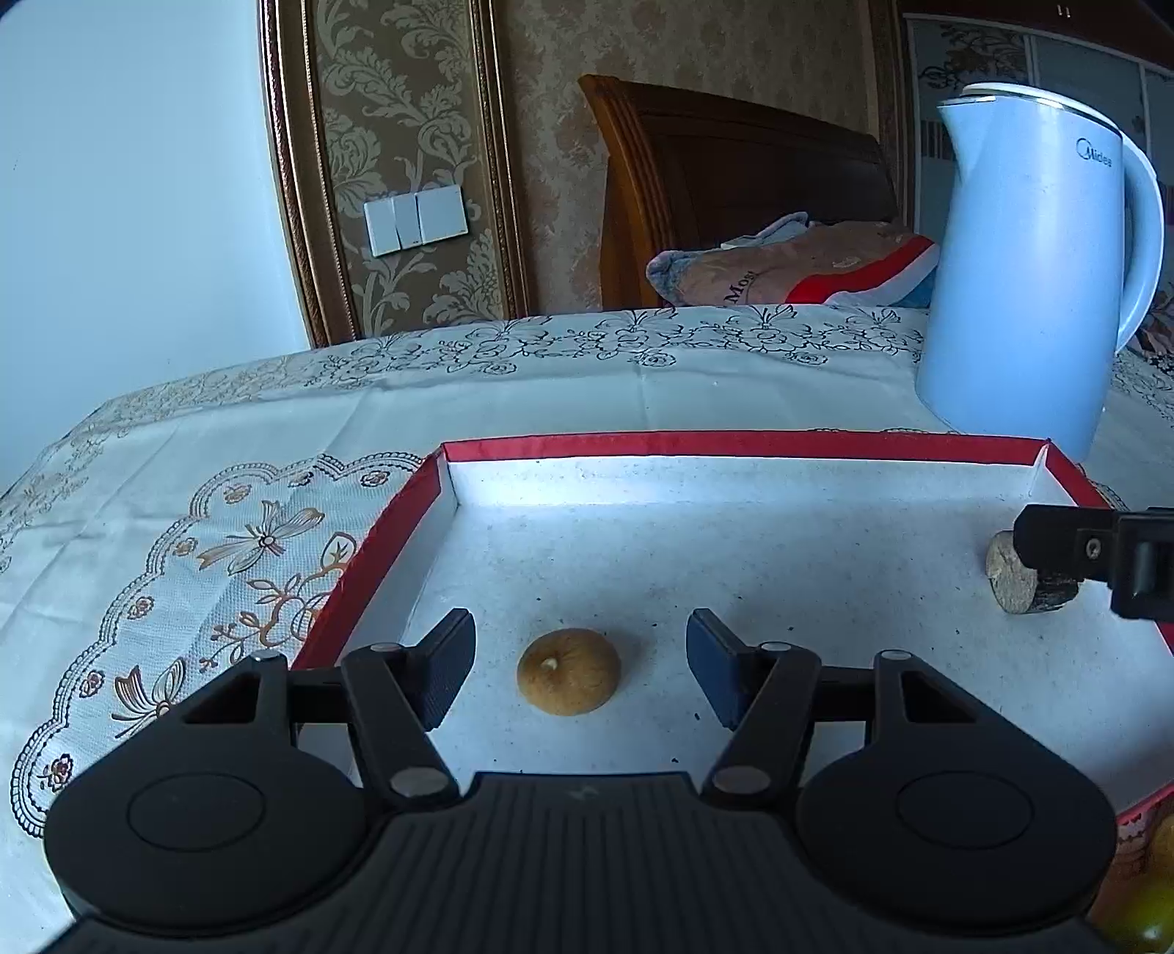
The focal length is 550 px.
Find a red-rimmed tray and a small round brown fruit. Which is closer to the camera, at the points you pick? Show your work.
Red-rimmed tray: at (734, 444), depth ≈ 23.8 cm
Small round brown fruit: at (569, 669), depth ≈ 15.7 cm
Depths: 15.7 < 23.8
Closer to the camera: small round brown fruit
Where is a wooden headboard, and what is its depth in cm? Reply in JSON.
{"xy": [734, 169], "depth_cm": 117.5}
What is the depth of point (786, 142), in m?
1.335
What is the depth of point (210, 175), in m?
0.569
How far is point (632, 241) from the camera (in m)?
1.043
